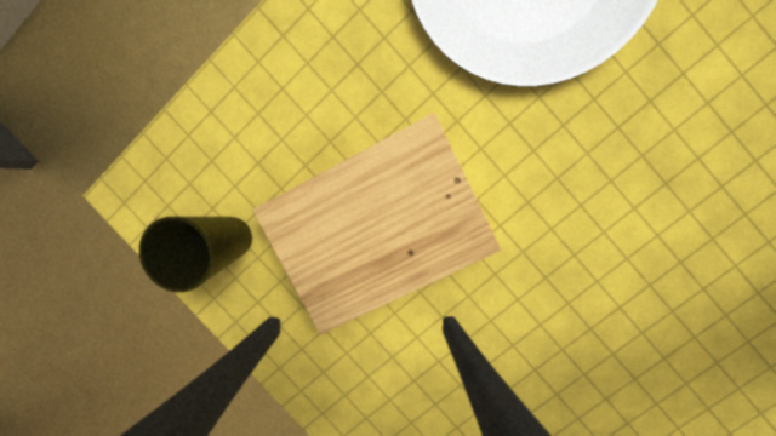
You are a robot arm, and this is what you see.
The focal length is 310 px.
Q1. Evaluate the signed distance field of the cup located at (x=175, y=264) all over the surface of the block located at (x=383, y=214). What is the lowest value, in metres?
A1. 0.030 m

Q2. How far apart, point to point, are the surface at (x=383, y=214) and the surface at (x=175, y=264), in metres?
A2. 0.201 m

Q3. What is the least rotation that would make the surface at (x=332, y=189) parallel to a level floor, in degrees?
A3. 0 degrees

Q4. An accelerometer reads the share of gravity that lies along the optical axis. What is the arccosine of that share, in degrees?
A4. 8 degrees

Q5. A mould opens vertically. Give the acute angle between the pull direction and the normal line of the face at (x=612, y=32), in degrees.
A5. 21 degrees

